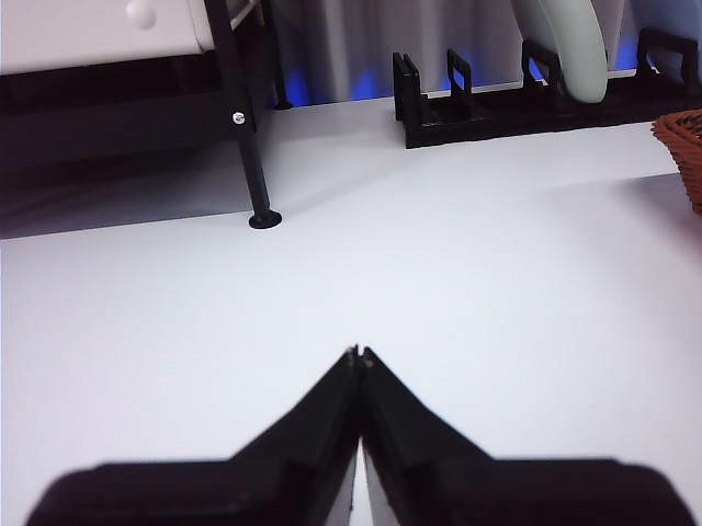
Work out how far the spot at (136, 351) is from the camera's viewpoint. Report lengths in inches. around 12.1 inches
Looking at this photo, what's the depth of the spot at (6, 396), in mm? around 285 millimeters
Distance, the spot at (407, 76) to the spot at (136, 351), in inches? around 14.7 inches
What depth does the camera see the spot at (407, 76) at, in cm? around 51.6 centimeters
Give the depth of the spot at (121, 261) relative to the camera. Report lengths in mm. around 399 millimeters
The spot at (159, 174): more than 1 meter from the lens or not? no
